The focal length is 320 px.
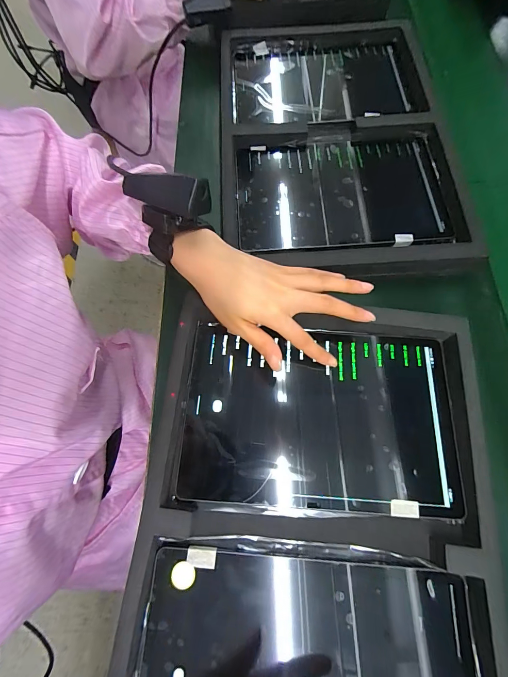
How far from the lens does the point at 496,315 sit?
37.5 centimetres

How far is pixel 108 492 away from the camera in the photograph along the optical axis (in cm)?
37.1

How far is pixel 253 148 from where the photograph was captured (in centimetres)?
43.2

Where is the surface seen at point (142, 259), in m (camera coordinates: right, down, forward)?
(-0.434, -0.305, 1.235)

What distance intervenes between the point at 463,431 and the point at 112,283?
1190 millimetres

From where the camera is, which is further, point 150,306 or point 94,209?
point 150,306

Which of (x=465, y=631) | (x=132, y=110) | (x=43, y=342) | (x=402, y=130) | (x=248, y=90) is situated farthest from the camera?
(x=132, y=110)

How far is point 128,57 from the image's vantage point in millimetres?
506

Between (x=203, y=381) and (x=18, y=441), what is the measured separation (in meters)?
0.154

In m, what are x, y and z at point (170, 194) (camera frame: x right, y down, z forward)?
(-0.067, -0.115, 0.255)

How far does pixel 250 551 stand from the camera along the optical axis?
0.900 ft

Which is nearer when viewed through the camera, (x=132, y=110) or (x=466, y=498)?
(x=466, y=498)

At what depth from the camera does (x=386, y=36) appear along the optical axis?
1.637 ft

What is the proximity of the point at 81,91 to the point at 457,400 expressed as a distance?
929mm

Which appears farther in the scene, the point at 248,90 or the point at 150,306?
the point at 150,306

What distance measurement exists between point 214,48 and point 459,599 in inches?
32.28

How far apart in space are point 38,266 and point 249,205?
261 mm

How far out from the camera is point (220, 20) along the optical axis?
48.8cm

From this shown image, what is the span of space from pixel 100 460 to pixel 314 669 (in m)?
0.257

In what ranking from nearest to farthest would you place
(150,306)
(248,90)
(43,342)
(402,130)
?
(43,342) → (402,130) → (248,90) → (150,306)

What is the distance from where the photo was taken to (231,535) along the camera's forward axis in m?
0.280

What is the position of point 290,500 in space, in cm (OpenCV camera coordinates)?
(3.2, 14.3, 28.5)

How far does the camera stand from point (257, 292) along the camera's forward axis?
282 mm
